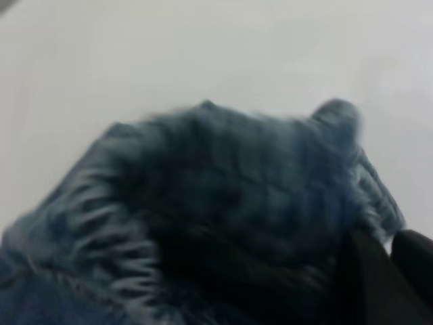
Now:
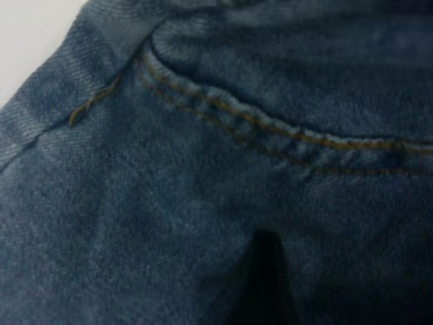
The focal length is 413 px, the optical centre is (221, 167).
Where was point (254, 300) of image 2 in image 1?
on the gripper
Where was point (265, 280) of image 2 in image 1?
on the gripper
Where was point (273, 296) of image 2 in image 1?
on the gripper
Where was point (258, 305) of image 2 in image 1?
on the gripper
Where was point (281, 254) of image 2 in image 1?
on the gripper
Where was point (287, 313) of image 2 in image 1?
on the gripper
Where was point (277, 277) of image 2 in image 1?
on the gripper
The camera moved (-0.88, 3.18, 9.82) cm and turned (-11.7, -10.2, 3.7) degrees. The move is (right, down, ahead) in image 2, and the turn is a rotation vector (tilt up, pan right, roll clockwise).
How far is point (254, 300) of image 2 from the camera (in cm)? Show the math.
Same point in image 1: it moves with the camera, so can't triangulate
Depth by eye ≈ 8.9 cm
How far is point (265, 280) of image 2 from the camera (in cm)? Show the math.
Same point in image 1: it moves with the camera, so can't triangulate
Depth by eye ≈ 9.7 cm
